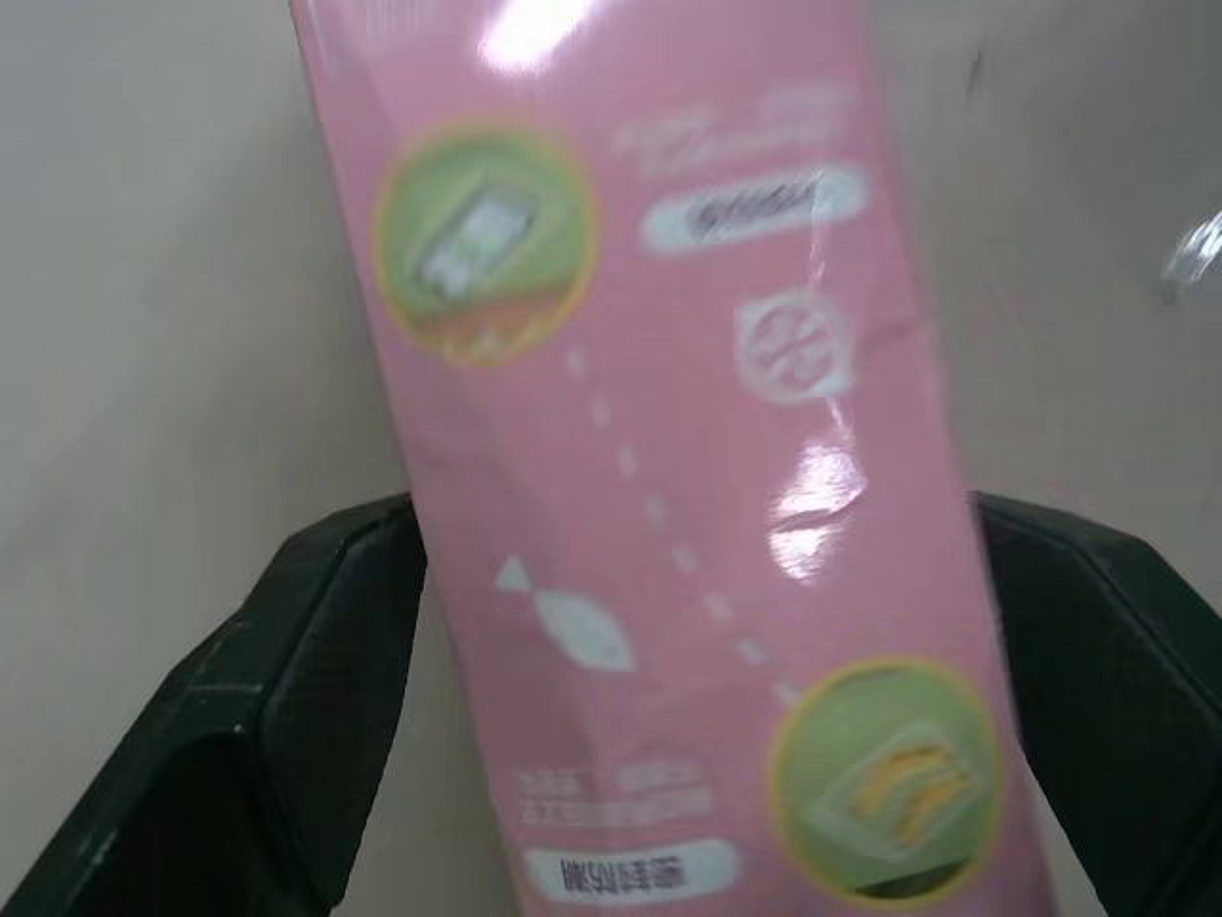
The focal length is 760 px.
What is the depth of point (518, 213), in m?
0.071
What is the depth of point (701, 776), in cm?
6.9
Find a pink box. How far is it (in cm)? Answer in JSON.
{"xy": [652, 323], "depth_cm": 7.0}
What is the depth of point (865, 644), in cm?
6.7
